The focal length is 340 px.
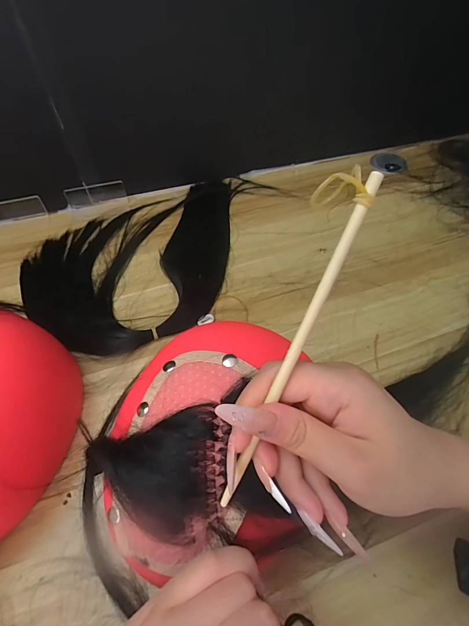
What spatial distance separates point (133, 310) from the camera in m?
0.39

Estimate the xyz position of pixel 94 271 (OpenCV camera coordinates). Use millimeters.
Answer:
(-175, -52, 425)

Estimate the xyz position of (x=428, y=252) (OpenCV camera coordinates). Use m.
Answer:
(0.258, -0.080, 0.451)

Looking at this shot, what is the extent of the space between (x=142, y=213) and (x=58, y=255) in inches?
5.02

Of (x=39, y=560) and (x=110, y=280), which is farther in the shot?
(x=110, y=280)

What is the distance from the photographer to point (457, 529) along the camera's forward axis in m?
0.25

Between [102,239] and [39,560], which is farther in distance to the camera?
[102,239]

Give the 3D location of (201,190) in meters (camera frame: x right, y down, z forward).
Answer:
(-0.050, -0.186, 0.516)

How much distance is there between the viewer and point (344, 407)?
0.535 ft

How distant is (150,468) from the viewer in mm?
186

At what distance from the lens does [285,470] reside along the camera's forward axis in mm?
181

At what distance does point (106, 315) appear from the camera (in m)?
0.39

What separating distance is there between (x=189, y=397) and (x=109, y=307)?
22.9 centimetres

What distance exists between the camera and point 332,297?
1.321ft

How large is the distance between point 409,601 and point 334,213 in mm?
434

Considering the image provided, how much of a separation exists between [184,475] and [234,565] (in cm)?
4.9

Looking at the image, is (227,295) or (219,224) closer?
(227,295)

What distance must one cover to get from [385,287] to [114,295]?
328 millimetres

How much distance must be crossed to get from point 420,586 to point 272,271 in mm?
324

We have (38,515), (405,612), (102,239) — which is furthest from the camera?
(102,239)

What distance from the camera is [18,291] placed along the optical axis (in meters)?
0.41

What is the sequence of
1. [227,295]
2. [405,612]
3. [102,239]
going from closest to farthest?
1. [405,612]
2. [227,295]
3. [102,239]

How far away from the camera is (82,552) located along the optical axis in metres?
0.26
